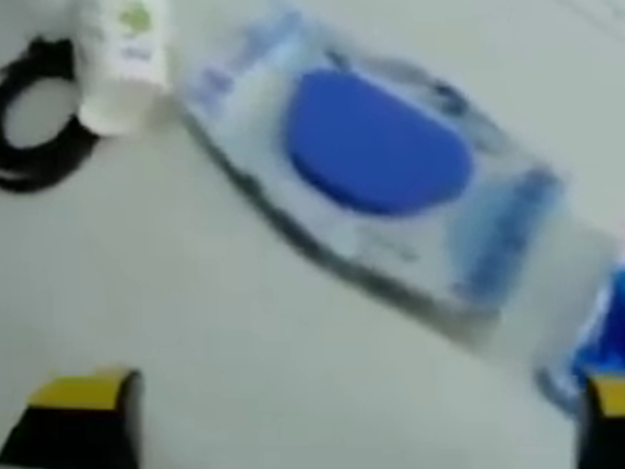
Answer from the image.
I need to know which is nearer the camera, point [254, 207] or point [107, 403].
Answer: point [107, 403]
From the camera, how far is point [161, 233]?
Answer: about 23.0 cm
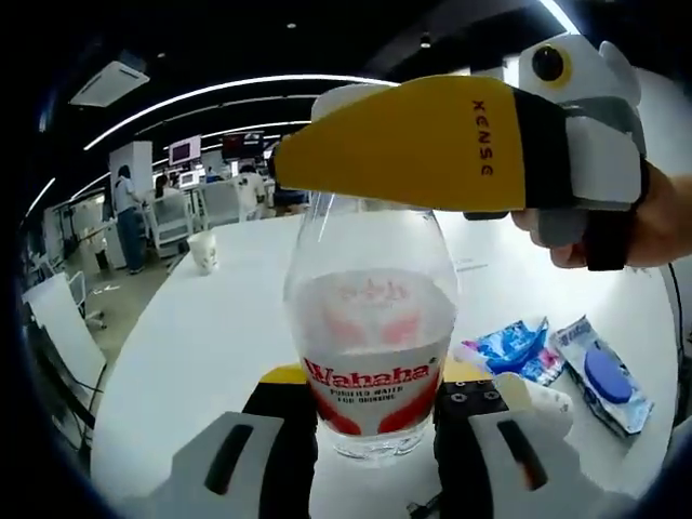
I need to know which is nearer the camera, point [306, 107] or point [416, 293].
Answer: point [416, 293]
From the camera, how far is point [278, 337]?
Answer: about 26.9 cm
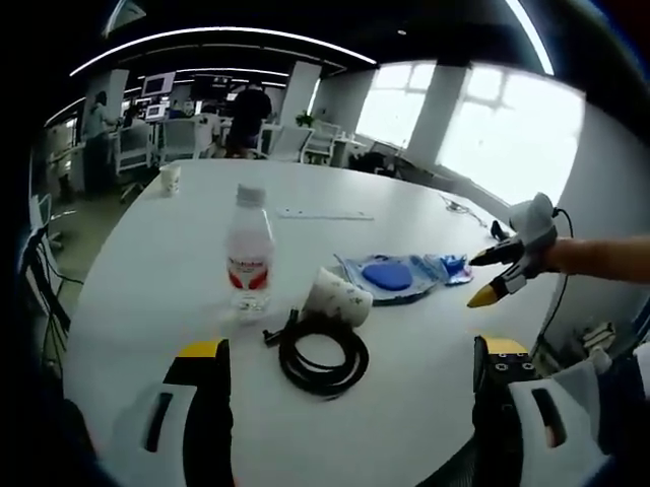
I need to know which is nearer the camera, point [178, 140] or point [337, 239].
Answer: point [337, 239]
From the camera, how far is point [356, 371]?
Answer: about 23.5 cm
